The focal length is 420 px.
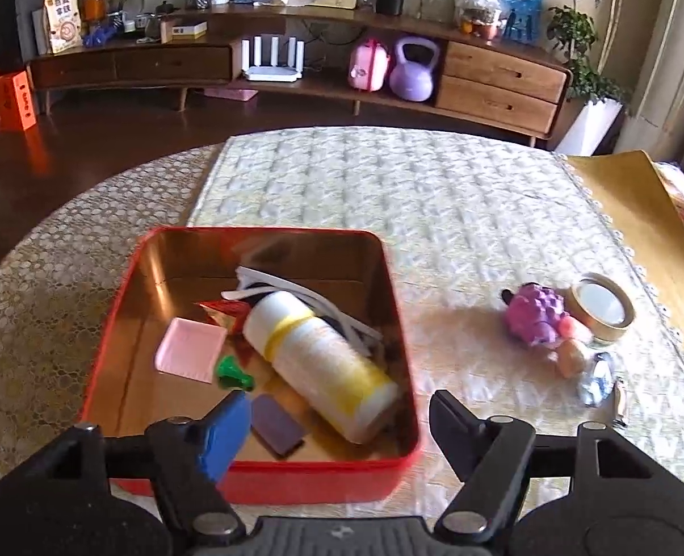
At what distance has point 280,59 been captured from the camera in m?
1.68

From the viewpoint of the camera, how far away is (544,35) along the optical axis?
152.8cm

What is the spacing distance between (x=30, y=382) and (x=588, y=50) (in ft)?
6.71

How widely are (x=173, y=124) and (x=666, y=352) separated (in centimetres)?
183.6

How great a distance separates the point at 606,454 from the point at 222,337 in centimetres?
25.6

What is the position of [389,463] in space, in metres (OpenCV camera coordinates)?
(0.023, 0.090, 0.193)

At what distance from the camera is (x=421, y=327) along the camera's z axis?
337 mm

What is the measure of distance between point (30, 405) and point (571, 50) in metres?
2.01

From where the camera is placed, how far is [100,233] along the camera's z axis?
0.39 meters

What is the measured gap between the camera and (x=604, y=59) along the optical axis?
139.1 centimetres

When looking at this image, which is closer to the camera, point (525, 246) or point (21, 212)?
point (525, 246)

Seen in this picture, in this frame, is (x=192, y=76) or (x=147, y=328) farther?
(x=192, y=76)

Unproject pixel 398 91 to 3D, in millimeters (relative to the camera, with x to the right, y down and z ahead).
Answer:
(226, -748, 1584)

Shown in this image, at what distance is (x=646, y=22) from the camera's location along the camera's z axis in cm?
123.3

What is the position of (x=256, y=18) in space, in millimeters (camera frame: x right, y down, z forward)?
(-357, -1095, 1528)

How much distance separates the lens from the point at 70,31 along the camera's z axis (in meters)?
1.53

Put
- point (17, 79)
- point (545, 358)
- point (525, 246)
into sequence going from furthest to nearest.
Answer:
point (17, 79) > point (525, 246) > point (545, 358)

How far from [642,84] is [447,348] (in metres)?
1.85

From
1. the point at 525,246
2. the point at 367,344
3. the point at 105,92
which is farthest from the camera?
the point at 105,92

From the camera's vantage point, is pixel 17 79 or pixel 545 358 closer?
pixel 545 358

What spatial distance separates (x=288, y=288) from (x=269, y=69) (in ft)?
5.46

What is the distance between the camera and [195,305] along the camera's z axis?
1.063 feet

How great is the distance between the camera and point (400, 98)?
1.60 m
